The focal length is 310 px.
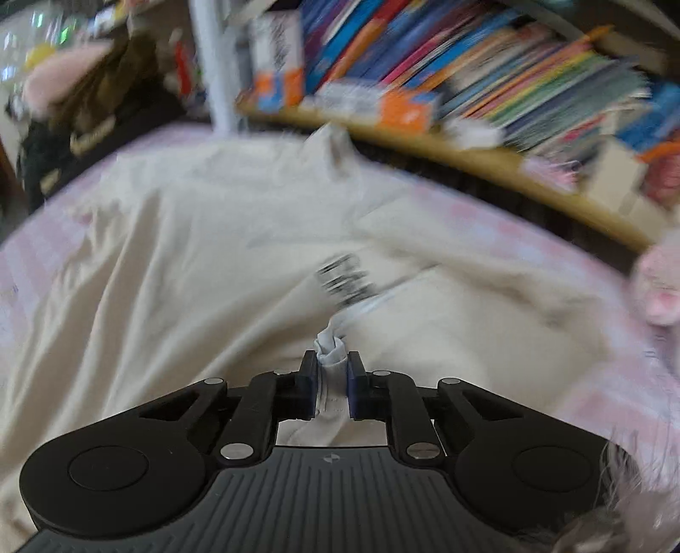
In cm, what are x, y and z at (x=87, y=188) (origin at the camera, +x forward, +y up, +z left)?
(40.8, 16.2, 41.0)

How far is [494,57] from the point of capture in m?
0.258

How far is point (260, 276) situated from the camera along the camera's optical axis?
249 millimetres

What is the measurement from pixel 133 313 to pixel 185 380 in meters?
0.089

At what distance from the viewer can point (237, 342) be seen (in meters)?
0.207

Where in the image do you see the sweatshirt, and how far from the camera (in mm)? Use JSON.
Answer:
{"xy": [203, 272], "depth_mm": 257}

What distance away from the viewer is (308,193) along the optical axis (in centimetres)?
32.2

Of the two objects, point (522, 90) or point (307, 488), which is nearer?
point (307, 488)

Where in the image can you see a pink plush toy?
(658,280)

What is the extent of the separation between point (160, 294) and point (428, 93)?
37.8 centimetres

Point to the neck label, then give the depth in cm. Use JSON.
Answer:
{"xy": [346, 280], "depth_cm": 23.9}

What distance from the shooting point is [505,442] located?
2.10 inches

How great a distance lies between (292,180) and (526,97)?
0.296 metres

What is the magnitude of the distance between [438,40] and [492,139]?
5.32 inches

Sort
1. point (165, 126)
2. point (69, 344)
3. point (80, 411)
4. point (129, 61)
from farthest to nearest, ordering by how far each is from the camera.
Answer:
point (165, 126), point (129, 61), point (69, 344), point (80, 411)

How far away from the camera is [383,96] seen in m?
0.327

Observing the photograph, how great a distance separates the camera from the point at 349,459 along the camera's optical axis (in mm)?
54

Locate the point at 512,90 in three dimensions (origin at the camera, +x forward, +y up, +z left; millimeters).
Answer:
(271, 223, -213)

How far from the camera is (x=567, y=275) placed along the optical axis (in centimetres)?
23.7

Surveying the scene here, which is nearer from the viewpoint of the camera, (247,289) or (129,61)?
(247,289)
